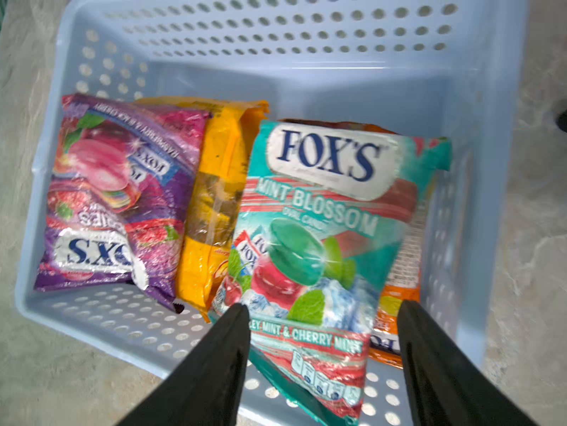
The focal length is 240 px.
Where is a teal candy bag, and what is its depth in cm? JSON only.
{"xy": [334, 191], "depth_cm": 14.6}
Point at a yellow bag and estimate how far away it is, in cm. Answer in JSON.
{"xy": [233, 126], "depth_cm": 19.1}
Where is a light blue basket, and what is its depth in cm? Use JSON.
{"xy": [412, 67], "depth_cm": 20.0}
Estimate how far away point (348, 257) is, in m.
0.141
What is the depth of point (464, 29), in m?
0.164
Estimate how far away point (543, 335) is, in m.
0.168
